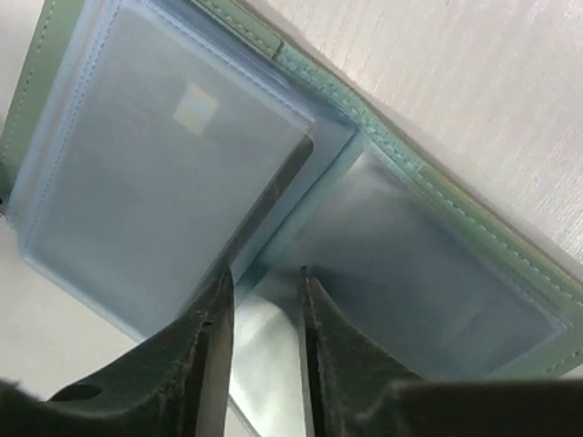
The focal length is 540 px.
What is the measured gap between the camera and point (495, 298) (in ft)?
0.438

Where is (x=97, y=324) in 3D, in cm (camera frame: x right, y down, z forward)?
(-6.9, 3.8, 19.0)

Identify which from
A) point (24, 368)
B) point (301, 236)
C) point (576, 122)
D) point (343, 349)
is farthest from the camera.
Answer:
point (24, 368)

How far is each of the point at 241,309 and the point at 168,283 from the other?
23mm

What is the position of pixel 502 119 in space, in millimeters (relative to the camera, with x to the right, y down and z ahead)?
(46, -22, 118)

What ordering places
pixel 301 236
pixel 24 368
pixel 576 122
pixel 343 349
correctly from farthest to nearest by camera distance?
pixel 24 368 → pixel 301 236 → pixel 576 122 → pixel 343 349

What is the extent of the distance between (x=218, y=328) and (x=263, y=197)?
36 millimetres

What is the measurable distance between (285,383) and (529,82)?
0.356 ft

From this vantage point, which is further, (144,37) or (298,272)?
(298,272)

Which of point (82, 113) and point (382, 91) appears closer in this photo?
point (382, 91)

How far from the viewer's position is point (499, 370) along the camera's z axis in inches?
5.53

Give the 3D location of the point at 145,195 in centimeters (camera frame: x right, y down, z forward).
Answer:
(-4.0, -0.6, 14.7)

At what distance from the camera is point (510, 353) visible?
0.452 feet

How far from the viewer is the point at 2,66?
160 millimetres

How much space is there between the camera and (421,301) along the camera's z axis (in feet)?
0.460

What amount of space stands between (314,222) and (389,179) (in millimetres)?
23

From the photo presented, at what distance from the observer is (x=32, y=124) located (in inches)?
6.42

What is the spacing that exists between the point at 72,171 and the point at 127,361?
83mm

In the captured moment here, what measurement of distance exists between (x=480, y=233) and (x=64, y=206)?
0.117 meters

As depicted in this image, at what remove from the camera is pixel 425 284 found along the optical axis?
13.8 cm

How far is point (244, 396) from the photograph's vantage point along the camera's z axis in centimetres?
17.2

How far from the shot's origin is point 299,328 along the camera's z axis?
14.1 cm

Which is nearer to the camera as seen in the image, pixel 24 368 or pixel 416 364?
pixel 416 364
